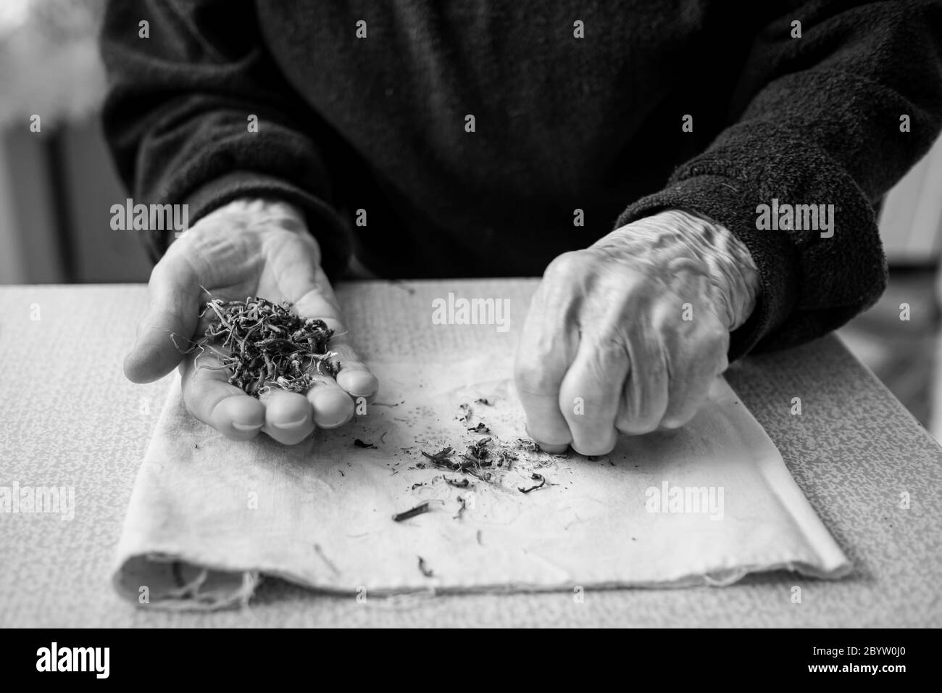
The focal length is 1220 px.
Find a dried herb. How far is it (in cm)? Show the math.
Location: (267, 344)
Endpoints: (200, 316), (338, 369)
Span in pixels = √((338 - 200)² + (369 - 316)²) = 148 px
True span ≈ 7.9 cm
Depth = focal length · true span / span in pixels = 1220 · 7.9 / 148 = 65.1 cm
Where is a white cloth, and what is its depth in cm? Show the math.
Location: (498, 523)
Endpoints: (131, 507), (803, 501)
Span in pixels = √((803 - 131)² + (507 - 501)²) = 672 px
True span ≈ 32.2 cm
Depth = focal length · true span / span in pixels = 1220 · 32.2 / 672 = 58.5 cm
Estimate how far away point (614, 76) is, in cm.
80.1
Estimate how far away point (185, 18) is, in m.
0.834
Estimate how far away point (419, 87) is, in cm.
83.4
